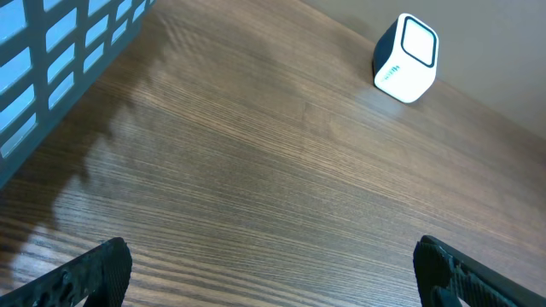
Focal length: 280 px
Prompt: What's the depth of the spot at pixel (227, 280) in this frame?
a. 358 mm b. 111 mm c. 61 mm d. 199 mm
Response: d

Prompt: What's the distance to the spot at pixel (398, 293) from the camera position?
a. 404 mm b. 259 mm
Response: b

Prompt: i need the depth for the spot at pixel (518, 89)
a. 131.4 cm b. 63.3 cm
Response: b

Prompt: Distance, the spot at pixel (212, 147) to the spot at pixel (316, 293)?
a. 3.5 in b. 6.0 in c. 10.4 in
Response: b

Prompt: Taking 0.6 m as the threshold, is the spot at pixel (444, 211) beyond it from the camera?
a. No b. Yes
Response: a

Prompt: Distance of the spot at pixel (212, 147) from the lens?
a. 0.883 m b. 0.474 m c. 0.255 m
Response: c

